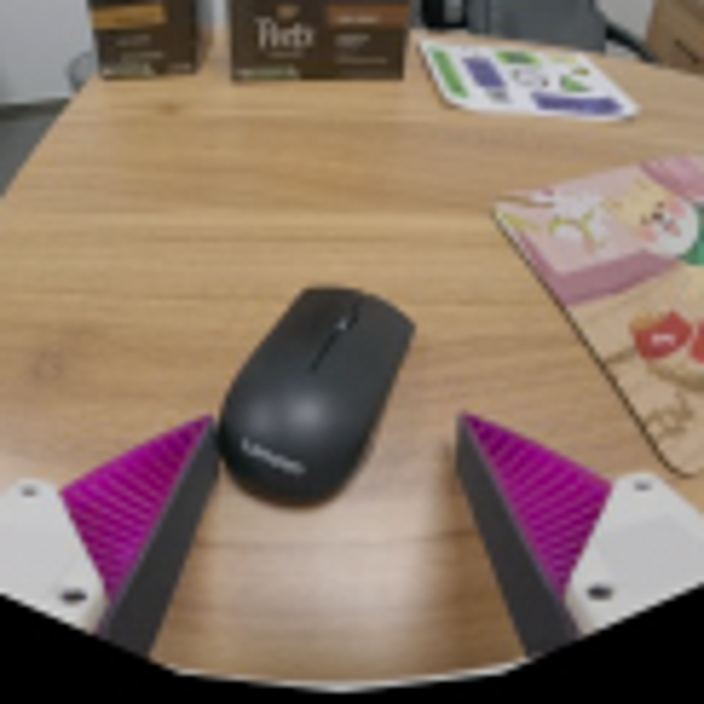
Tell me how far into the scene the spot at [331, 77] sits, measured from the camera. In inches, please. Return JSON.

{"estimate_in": 14.7}

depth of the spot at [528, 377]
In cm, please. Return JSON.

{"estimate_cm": 23.8}

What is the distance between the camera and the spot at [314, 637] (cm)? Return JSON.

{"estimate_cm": 17.2}

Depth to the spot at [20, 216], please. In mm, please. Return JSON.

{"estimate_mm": 275}

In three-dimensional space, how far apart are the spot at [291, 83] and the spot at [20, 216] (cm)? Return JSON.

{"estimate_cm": 24.3}

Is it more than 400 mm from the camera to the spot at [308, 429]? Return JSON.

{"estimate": false}

